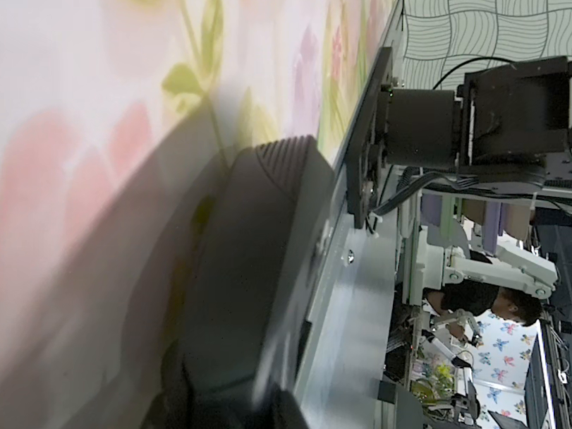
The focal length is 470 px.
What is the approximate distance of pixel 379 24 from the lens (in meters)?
0.459

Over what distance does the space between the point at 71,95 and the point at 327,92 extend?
208 millimetres

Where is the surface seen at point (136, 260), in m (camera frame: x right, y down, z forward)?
(-0.034, 0.009, 0.104)

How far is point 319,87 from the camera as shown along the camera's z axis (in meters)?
0.250

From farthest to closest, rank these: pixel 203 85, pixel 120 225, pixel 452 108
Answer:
pixel 452 108 → pixel 203 85 → pixel 120 225

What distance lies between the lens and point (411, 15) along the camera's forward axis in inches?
27.04

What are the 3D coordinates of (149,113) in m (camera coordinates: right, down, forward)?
(-0.030, -0.021, 0.100)

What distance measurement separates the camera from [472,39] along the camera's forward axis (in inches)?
26.95

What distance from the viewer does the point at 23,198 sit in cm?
7.0

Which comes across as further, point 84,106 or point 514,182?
point 514,182

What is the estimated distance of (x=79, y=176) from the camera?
0.082 m

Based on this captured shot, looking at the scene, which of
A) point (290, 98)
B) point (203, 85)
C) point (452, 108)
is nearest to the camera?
point (203, 85)

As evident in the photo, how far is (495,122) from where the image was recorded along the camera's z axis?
357 mm

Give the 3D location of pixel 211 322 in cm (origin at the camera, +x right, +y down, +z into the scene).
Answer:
(-1.4, 1.7, 8.6)

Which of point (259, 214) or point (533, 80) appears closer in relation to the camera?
point (259, 214)

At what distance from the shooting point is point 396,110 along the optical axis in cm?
39.7

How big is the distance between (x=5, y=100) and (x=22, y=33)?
1.0 cm

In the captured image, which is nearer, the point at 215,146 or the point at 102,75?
the point at 102,75

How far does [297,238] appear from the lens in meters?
0.104

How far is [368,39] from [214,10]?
297 millimetres

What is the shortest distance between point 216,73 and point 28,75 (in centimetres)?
6.8

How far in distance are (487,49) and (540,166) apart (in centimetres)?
39.0

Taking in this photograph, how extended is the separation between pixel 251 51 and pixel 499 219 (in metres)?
0.896
